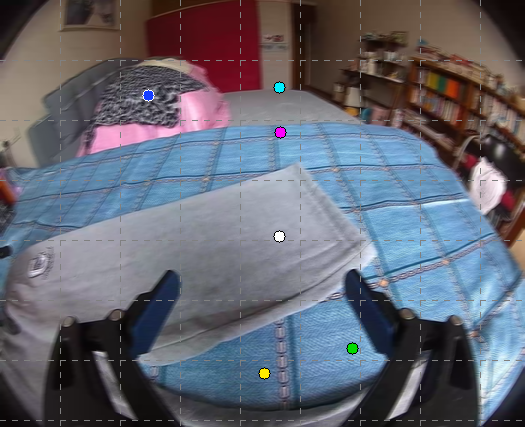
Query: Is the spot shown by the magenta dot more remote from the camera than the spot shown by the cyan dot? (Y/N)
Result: N
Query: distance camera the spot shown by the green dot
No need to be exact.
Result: Roughly 153mm
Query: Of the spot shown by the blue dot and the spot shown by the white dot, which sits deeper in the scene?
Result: The spot shown by the blue dot
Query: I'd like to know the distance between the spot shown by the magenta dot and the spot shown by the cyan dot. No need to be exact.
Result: Roughly 3342mm
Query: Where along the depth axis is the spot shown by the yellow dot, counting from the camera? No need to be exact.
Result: Roughly 145mm
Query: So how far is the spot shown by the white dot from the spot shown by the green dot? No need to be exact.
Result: Roughly 169mm
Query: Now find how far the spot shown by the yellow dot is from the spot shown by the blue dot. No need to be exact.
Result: Roughly 1034mm
